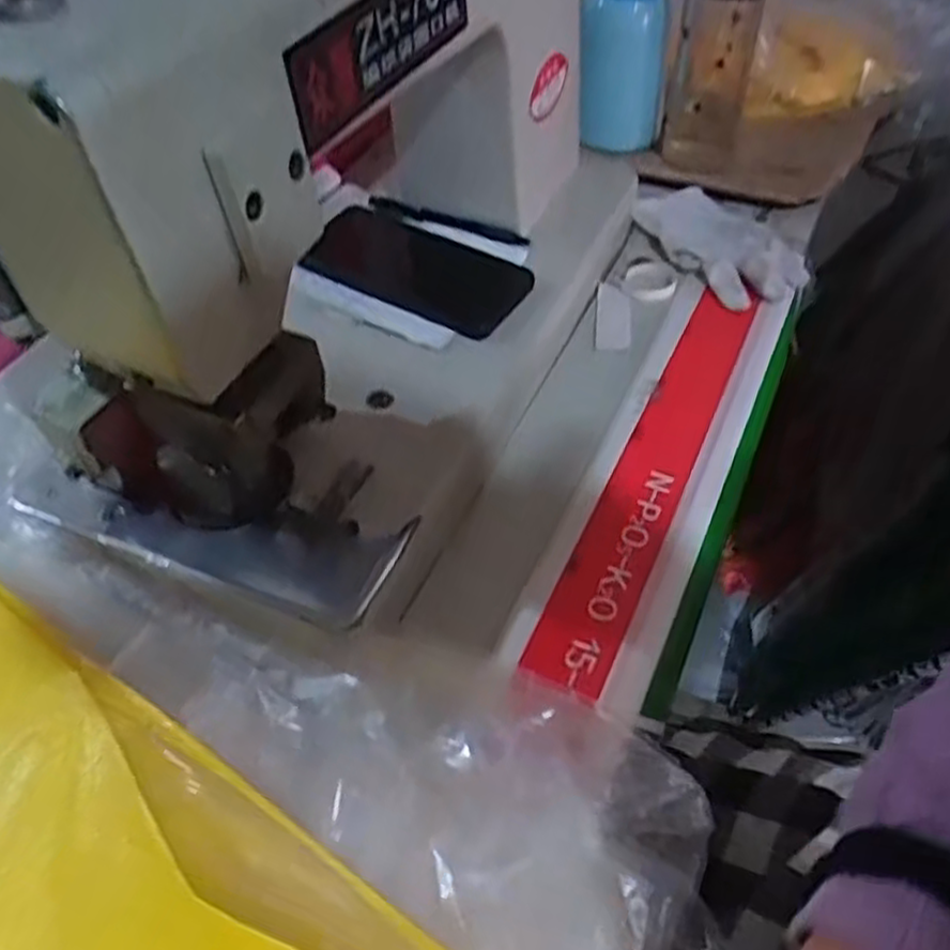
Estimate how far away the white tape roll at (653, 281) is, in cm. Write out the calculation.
Edge pixels: (623, 280), (678, 280)
Real span ≈ 4.6 cm
Span in pixels = 678 − 623 = 55 px
Focal length ≈ 800 px
Depth = focal length × real span / span in pixels = 800 × 4.6 / 55 = 66.9 cm
